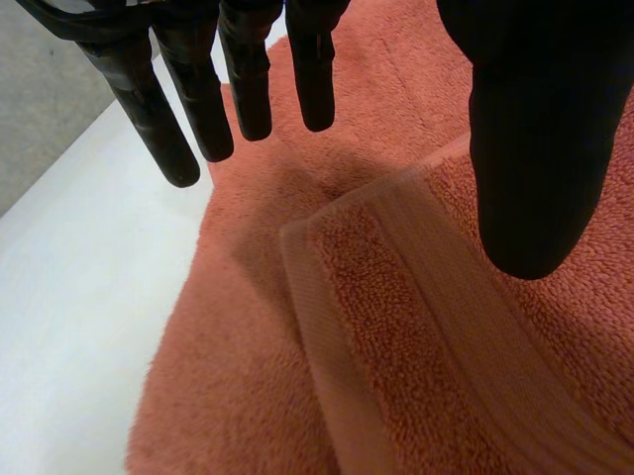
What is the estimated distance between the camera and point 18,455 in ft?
1.197

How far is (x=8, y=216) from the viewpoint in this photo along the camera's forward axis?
0.593 m

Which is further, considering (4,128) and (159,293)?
(4,128)

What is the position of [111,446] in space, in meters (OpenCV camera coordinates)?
(-0.180, 0.180, 0.336)

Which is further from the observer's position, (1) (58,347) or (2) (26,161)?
(2) (26,161)

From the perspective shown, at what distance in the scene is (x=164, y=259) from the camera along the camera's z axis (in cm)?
42.1

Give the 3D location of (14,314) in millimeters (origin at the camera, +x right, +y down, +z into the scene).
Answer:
(-357, 87, 454)

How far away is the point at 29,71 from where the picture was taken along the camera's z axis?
0.566 meters

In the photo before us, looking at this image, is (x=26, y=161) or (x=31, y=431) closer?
(x=31, y=431)

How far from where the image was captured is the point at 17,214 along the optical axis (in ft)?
1.911

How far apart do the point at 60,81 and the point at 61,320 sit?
0.389 metres

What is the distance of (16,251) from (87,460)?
0.328m

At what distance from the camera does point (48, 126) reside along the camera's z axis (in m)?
0.606

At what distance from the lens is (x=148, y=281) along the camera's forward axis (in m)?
0.413

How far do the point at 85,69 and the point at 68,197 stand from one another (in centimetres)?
21.6

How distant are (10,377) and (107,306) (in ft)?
0.425

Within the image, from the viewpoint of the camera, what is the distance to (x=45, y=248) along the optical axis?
496 mm

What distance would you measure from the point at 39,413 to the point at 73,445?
0.063 meters

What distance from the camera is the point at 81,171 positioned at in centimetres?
56.4

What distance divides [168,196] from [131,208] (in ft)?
0.172

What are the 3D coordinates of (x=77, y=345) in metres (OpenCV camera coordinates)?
(-0.251, 0.110, 0.403)
